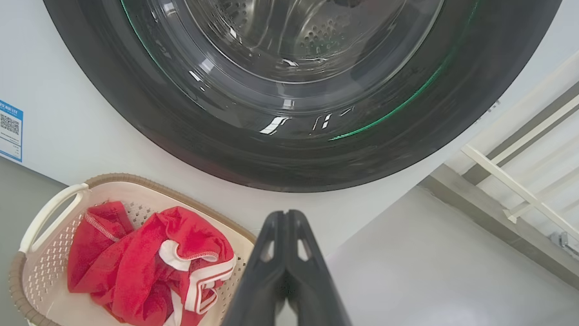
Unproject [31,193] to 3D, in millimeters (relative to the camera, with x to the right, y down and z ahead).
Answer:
(-413, 50, 485)

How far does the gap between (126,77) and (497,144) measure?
1634 mm

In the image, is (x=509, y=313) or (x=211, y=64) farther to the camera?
(x=509, y=313)

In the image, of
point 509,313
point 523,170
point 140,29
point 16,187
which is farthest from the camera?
point 523,170

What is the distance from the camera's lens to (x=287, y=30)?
14.93 inches

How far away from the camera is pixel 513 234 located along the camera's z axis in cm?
149.3

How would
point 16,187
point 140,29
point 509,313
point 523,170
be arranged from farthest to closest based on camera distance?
1. point 523,170
2. point 509,313
3. point 16,187
4. point 140,29

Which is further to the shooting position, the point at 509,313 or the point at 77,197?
the point at 509,313

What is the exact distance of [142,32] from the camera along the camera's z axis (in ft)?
1.084

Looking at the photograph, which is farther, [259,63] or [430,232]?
[430,232]

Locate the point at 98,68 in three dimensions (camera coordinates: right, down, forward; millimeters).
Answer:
(-208, -103, 337)

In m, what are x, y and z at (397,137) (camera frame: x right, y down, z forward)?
(0.126, -0.030, 0.370)

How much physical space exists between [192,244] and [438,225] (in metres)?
1.165

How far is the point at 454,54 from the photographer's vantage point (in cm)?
31.4

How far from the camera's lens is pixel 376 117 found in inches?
14.36

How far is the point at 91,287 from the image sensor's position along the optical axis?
1.278 feet

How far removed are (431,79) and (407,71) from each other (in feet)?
0.086

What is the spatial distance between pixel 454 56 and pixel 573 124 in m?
1.443

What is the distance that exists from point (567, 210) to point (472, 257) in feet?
2.485

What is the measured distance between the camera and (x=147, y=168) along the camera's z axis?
1.524ft

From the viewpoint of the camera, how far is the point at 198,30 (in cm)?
37.4

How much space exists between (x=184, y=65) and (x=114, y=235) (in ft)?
0.810

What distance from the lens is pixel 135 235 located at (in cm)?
38.5
